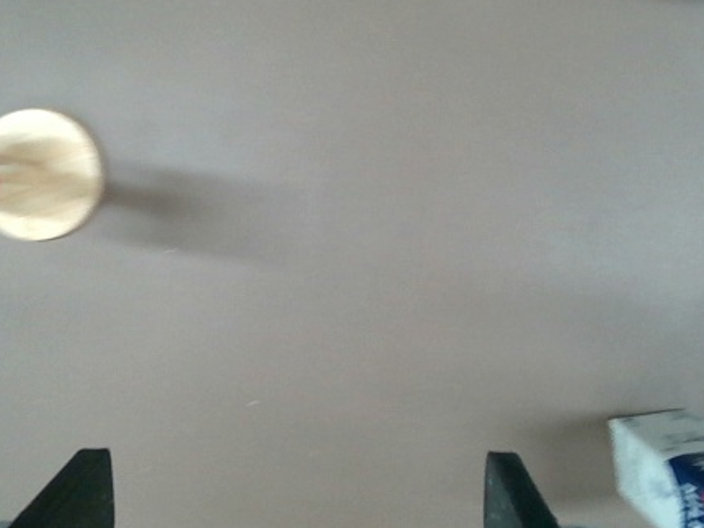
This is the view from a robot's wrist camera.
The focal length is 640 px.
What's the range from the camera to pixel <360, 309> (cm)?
Estimated at 60.3 centimetres.
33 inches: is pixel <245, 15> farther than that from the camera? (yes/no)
No.
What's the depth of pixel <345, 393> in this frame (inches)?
It's roughly 23.9 inches from the lens.
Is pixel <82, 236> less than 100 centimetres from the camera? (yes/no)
Yes.
